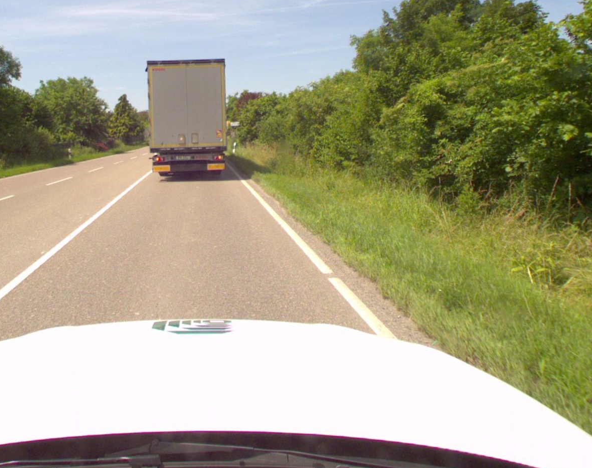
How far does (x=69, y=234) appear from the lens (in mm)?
7236

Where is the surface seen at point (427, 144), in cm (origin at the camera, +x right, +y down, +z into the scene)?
(268, -192, 1112)

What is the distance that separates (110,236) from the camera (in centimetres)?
720

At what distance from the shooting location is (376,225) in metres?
7.85

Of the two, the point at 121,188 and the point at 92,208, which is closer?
the point at 92,208

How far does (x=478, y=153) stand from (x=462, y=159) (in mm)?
644

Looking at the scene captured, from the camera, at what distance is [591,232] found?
8258mm

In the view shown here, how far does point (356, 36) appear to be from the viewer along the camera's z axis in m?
42.2

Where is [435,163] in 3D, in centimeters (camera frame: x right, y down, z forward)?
(285, -155, 1130)

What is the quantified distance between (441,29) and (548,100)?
34.8 meters

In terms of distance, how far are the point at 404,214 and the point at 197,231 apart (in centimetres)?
415

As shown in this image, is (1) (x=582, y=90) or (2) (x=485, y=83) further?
(2) (x=485, y=83)

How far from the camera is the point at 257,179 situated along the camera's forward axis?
15.0 metres

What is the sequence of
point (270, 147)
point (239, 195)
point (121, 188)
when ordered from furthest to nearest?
point (270, 147) > point (121, 188) > point (239, 195)

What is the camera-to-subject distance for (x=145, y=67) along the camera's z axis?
1428 cm

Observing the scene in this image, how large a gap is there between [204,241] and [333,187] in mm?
6747

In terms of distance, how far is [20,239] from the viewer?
681cm

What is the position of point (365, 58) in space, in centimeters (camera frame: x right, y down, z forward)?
(511, -1313, 3739)

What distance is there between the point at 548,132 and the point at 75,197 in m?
9.91

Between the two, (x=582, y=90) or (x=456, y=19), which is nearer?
(x=582, y=90)

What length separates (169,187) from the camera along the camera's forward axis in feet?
45.5

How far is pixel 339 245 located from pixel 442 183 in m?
6.13

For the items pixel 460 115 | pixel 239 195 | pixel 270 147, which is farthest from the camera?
pixel 270 147
